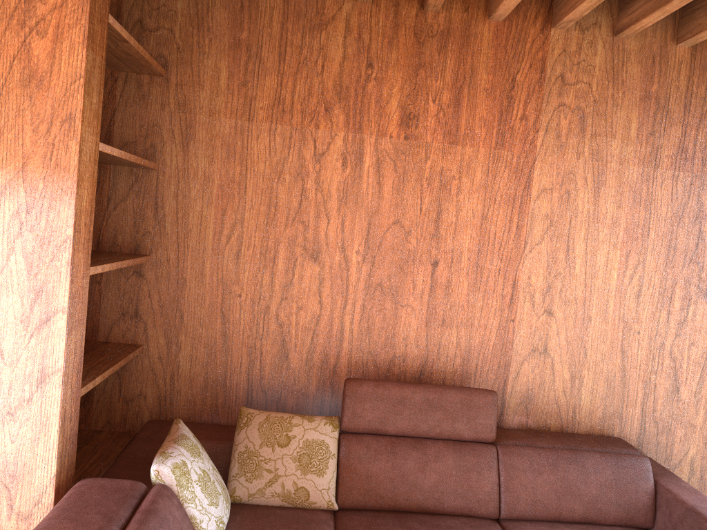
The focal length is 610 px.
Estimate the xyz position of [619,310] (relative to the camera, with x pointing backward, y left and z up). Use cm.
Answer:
(-273, -114, -19)

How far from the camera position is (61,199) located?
1.69m

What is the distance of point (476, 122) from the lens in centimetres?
261

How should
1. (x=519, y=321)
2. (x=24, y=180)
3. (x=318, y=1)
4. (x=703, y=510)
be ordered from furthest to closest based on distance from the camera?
(x=519, y=321), (x=318, y=1), (x=703, y=510), (x=24, y=180)

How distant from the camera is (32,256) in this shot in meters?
1.70

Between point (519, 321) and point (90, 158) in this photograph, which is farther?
point (519, 321)

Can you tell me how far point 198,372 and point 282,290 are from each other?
0.50 metres

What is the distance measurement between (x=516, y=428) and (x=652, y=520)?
623mm

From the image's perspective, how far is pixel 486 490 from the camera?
7.74ft

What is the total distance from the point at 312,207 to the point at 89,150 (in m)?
1.01

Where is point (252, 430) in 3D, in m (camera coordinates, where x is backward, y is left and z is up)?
(-2.33, 0.42, -0.62)

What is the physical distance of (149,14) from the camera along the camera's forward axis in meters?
2.48

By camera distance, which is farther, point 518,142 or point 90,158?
point 518,142

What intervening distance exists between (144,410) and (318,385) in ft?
2.43

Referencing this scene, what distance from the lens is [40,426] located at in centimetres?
174

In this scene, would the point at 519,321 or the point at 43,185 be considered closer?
the point at 43,185

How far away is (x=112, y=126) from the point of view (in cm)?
250

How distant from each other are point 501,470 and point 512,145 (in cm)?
134

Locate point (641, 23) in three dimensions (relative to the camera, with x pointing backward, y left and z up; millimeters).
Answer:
(-2453, -1115, 981)

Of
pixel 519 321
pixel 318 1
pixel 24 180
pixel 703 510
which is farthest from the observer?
pixel 519 321

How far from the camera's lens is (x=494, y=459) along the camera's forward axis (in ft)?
7.93

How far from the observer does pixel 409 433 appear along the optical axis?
2435 mm

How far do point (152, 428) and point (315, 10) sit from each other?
1.83 metres
